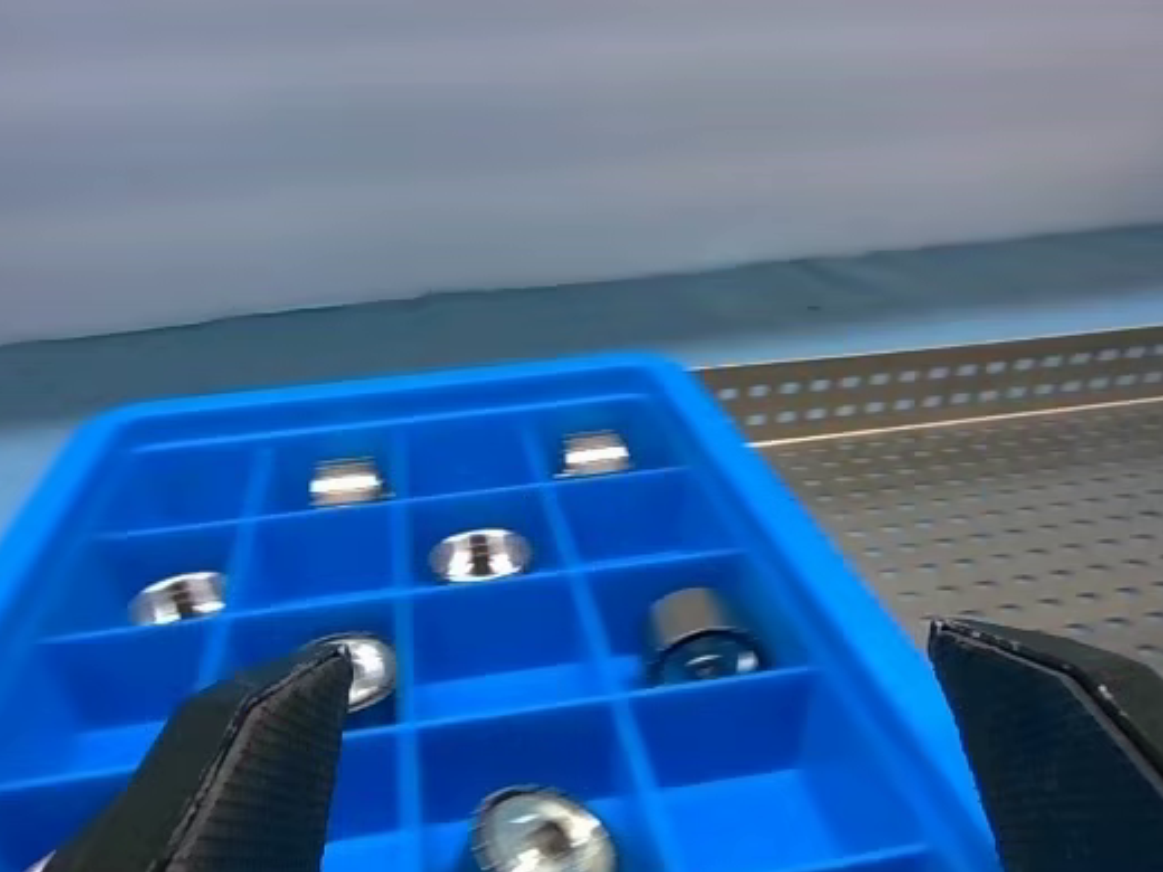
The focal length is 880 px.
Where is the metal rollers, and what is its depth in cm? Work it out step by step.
Position in the image: (540, 844)
Edges: (475, 848), (616, 848)
Size in the image = 616 - 475 = 141 px
Real size ≈ 3.1 cm
Depth = focal length * real size / size in the image = 880 * 3.1 / 141 = 19.3 cm
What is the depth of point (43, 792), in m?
0.20
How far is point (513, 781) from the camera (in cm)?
22.0
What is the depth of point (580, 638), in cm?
25.9
